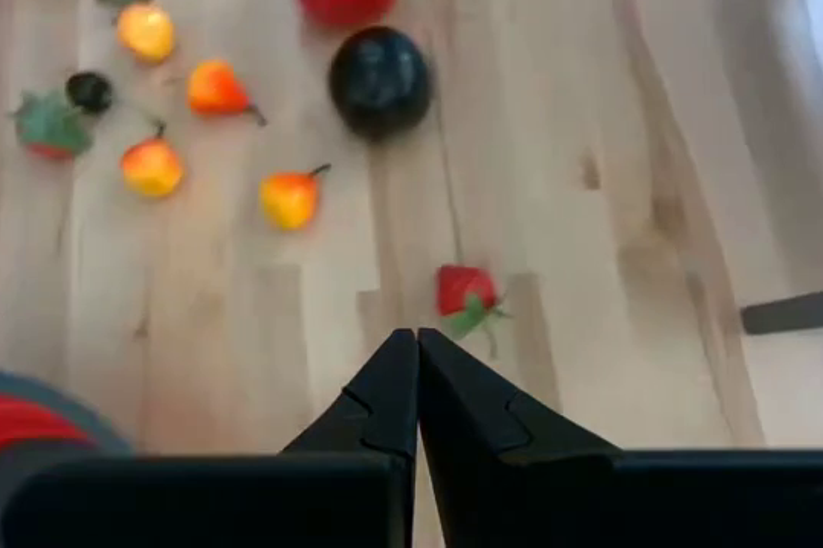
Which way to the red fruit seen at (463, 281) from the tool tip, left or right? right
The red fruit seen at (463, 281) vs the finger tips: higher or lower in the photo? higher
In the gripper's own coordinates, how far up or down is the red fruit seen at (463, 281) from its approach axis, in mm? 36 millimeters down
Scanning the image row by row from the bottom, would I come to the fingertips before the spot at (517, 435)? no
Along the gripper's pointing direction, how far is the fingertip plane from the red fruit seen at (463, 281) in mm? 134 millimeters
